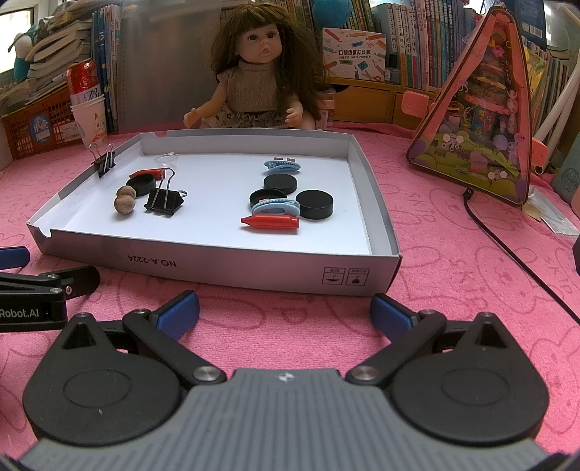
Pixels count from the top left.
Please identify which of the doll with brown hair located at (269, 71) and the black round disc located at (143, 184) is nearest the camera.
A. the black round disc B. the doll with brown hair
A.

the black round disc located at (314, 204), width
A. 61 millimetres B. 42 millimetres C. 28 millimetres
C.

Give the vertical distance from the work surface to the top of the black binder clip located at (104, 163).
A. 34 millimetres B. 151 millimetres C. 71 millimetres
A.

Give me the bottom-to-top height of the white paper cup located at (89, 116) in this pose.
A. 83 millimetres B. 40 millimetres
A.

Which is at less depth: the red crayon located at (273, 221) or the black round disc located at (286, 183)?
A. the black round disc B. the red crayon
B.

